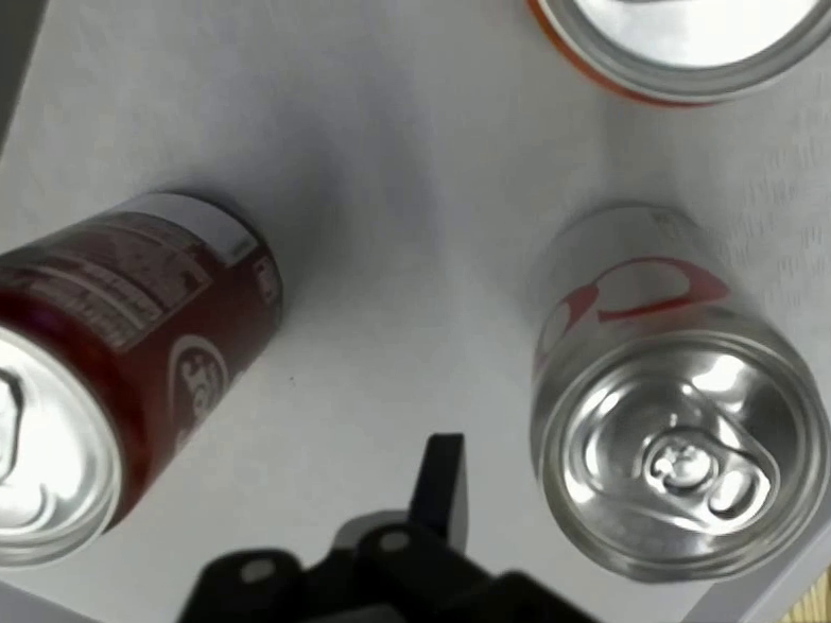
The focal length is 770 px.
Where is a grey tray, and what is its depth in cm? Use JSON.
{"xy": [374, 370], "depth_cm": 25.0}
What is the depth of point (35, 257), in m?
0.16
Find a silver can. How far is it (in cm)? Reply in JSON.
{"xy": [681, 456], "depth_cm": 14.2}
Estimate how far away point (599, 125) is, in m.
0.22
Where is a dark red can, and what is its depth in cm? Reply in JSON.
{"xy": [88, 339], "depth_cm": 14.3}
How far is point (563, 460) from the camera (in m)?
0.14
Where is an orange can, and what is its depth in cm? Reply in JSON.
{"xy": [692, 33], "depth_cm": 11.6}
